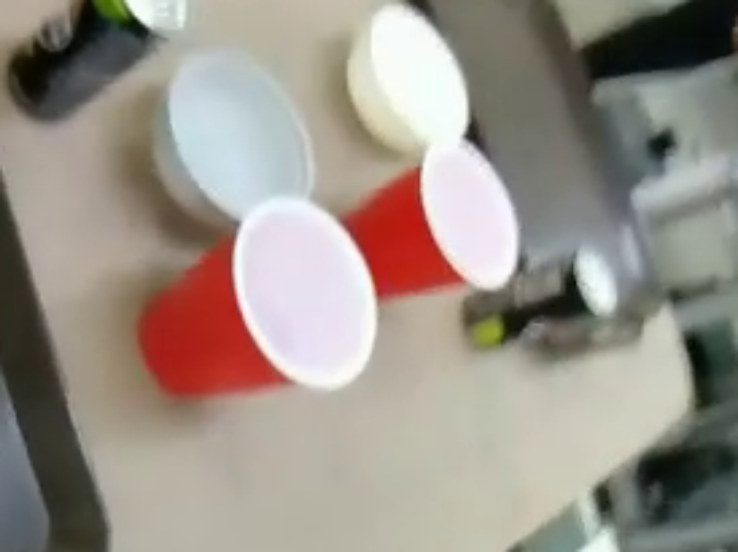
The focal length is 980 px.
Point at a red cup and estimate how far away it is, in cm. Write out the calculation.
Location: (276, 308)
Edge pixels: (153, 300), (373, 290)
Span in the image = sqrt((373 - 153)^2 + (300 - 290)^2) = 220 px
True span: about 12.0 cm
Depth = focal length * true span / span in the image = 980 * 12.0 / 220 = 53.5 cm
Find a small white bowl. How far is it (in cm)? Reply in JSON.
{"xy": [232, 152], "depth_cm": 60.5}
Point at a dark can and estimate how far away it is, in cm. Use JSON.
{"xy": [130, 4], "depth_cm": 44.5}
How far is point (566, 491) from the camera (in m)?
0.834
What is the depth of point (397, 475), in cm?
67.4
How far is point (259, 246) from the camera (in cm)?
49.6
